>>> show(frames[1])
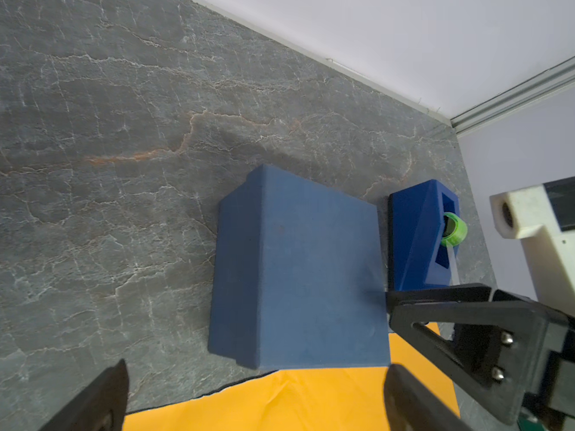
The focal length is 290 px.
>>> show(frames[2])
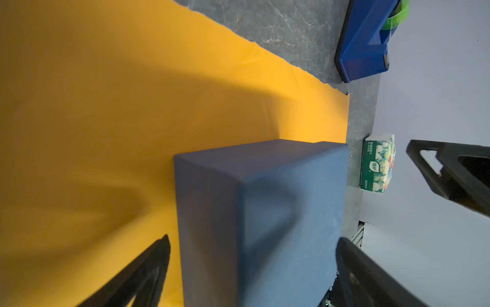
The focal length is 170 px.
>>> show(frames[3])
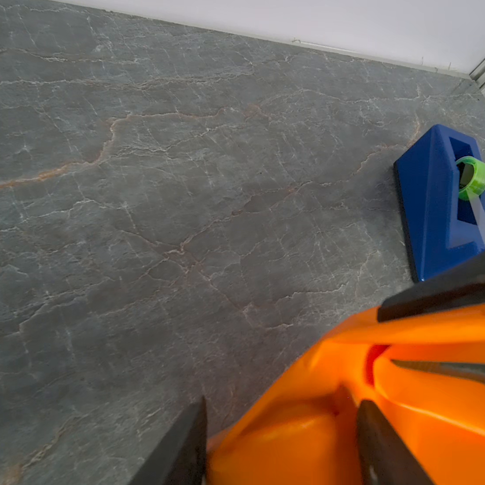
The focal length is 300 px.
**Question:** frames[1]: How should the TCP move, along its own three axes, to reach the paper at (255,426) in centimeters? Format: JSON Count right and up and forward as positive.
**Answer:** {"right_cm": 0.7, "up_cm": -16.3, "forward_cm": 8.2}

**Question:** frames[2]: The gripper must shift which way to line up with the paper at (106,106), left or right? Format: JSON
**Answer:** {"estimate": "left"}

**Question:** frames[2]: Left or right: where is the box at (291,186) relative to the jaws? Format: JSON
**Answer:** {"estimate": "right"}

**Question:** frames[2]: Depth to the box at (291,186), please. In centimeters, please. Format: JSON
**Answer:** {"estimate_cm": 9.6}

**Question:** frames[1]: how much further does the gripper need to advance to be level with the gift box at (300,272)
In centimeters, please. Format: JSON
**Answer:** {"estimate_cm": 10.8}

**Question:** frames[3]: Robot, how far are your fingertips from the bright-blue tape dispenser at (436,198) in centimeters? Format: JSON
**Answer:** {"estimate_cm": 28.0}

